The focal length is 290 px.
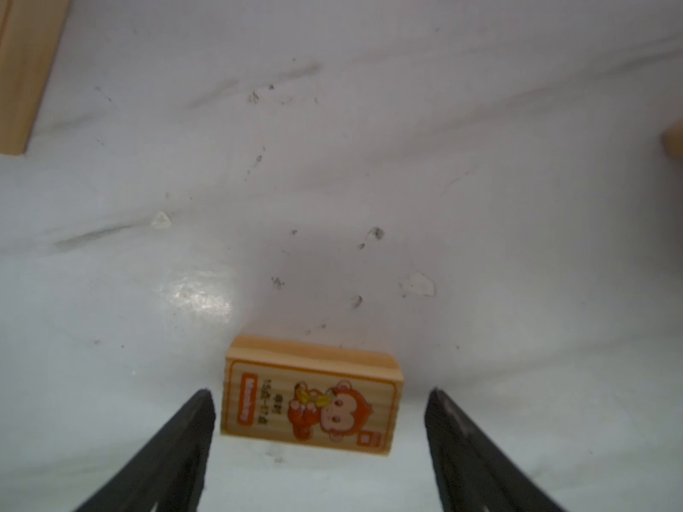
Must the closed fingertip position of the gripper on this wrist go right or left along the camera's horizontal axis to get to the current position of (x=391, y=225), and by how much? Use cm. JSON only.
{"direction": "right", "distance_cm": 2.6}

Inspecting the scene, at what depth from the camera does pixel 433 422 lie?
97 mm

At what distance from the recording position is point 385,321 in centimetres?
11.1

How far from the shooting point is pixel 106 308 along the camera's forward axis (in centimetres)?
10.0

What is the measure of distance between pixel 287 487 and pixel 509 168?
145mm

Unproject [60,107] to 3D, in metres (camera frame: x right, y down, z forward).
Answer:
(-0.093, -0.046, 0.085)

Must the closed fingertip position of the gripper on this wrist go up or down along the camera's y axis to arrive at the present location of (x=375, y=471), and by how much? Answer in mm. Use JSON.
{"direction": "down", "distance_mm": 37}

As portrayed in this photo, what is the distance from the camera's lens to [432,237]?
4.14 inches

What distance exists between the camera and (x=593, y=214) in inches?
4.26

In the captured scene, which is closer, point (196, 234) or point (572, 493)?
point (196, 234)

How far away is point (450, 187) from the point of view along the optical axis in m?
0.10

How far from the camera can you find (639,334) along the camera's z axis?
0.12 meters

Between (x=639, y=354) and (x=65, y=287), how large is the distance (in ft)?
0.71

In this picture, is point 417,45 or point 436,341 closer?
point 417,45

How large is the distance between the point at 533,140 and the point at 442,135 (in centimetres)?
3.1

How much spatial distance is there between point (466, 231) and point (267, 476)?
0.398 feet

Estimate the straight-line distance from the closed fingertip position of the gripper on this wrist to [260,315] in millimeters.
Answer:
35

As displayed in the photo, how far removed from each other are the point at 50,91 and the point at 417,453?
0.18 meters

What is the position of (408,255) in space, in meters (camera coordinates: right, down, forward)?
(0.024, 0.000, 0.106)

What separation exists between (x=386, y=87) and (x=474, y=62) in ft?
0.10

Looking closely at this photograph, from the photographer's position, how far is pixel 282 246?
0.333 feet

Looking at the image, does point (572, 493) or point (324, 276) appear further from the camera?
point (572, 493)

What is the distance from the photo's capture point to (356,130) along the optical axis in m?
0.10

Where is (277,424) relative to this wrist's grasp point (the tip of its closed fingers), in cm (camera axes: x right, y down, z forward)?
(-1.4, 0.9, 0.5)

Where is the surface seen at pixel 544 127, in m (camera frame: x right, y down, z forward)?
(0.068, -0.041, 0.100)
